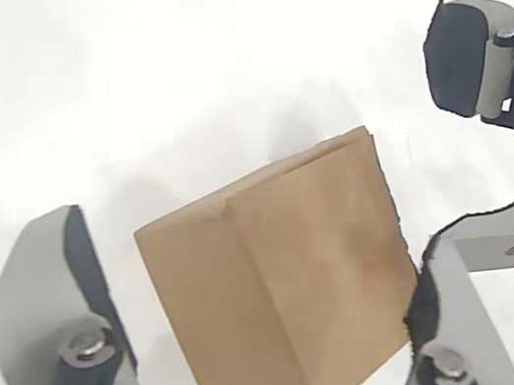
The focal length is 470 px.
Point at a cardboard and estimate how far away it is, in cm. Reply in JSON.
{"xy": [284, 280], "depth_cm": 14.9}
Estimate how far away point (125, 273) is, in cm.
19.9
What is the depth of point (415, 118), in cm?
35.1
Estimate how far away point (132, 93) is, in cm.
21.2
